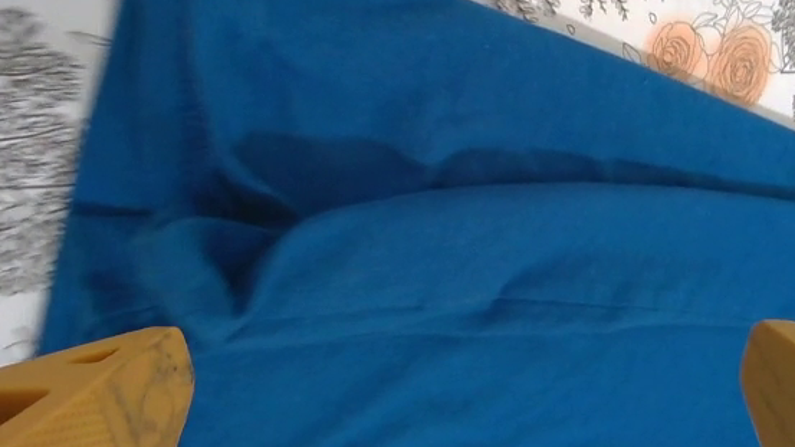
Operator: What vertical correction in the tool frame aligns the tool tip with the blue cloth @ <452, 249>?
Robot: down by 3.3 centimeters
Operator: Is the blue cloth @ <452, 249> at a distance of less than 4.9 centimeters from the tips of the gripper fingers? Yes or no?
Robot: no
